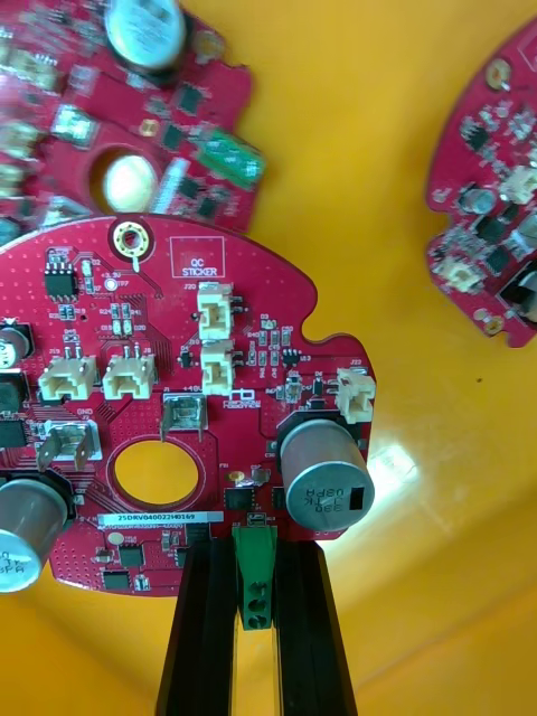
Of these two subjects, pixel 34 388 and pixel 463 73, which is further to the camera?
pixel 463 73

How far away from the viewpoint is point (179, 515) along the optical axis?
107 mm

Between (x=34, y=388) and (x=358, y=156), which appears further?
(x=358, y=156)

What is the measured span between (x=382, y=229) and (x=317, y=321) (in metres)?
0.034

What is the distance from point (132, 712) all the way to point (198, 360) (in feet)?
0.615

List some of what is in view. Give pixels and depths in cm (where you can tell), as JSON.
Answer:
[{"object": "green connector", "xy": [255, 575]}, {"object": "round red circuit board", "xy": [169, 382], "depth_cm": 9.5}]

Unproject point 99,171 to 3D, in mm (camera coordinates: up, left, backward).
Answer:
(49, 45, -123)

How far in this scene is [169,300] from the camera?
8.8 centimetres

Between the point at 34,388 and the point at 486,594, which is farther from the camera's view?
the point at 486,594

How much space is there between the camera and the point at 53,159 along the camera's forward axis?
0.116 metres

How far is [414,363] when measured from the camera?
148 millimetres

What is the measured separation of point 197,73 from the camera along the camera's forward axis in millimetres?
114

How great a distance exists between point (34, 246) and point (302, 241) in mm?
78

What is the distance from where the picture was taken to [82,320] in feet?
0.292

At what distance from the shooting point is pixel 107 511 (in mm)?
105

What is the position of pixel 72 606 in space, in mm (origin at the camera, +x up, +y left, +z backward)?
(-108, 77, -180)

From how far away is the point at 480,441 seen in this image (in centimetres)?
15.8
